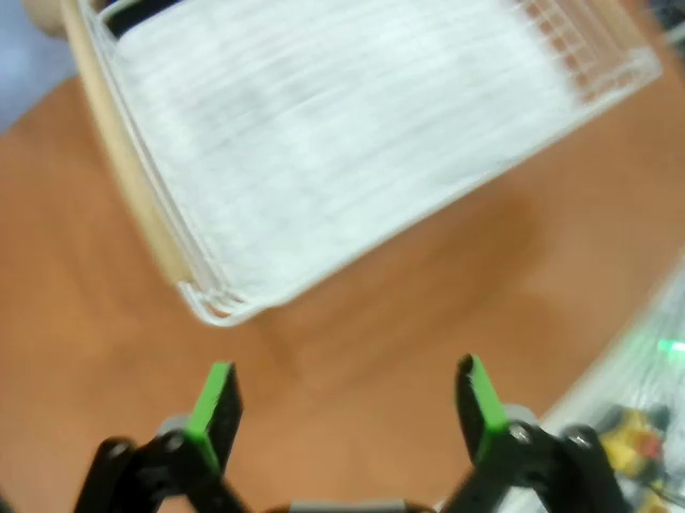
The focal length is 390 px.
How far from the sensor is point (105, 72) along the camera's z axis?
0.189m

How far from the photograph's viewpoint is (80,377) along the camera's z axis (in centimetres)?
29.2

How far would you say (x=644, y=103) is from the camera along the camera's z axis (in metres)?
0.419

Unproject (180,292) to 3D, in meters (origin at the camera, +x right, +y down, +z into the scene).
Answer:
(-0.138, 0.025, 0.314)

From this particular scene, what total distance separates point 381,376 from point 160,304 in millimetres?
206

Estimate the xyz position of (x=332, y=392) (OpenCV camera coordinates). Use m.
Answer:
(-0.008, 0.115, 0.330)

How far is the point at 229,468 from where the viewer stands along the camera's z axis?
31.0cm

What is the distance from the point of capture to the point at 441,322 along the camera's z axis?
349 millimetres

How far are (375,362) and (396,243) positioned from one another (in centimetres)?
10.9

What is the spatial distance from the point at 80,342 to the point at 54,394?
2.62 inches

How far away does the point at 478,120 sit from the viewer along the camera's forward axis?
0.364 m

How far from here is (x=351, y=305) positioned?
33.7cm

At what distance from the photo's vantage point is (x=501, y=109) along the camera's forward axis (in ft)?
1.211

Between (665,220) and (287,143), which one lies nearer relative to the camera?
(287,143)

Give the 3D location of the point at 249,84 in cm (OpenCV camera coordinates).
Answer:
(-8.6, -16.7, 33.1)

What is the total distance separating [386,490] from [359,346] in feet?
0.498

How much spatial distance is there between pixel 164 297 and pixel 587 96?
1.754 feet

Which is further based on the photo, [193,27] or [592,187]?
[592,187]

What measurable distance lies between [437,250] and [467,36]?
0.249m

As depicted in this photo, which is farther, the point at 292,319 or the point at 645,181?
the point at 645,181

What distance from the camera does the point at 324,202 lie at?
1.100 ft
